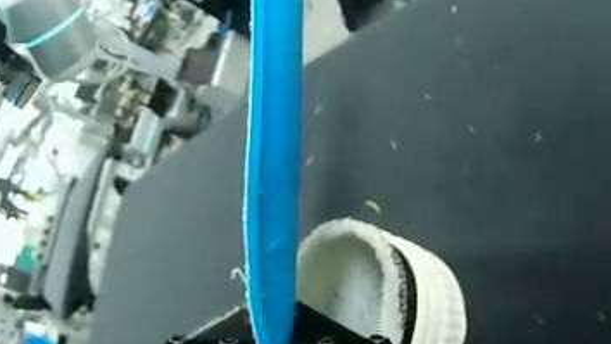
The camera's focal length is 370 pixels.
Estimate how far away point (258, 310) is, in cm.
7.9
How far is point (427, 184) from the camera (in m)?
0.176
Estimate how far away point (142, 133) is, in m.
2.949
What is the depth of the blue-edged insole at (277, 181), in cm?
8.4
